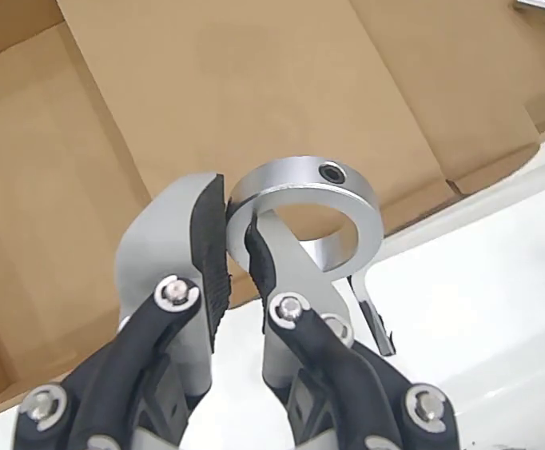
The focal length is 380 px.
What depth does the camera see point <30, 261> at?
Options: 0.192 metres | 0.342 metres
0.342 metres

From this vantage point, how far off is point <237, 233>?
Options: 0.553 metres | 0.136 metres | 0.068 metres | 0.274 metres
0.136 metres

Roughly how far is point <237, 233> from point <30, 261> in the actual scene?
Options: 0.301 metres | 0.588 metres
0.301 metres

How far apart are point <138, 285> and point <146, 34> in real space, point to point?
Options: 1.218 metres | 0.268 metres | 0.571 metres | 2.597 metres
0.268 metres

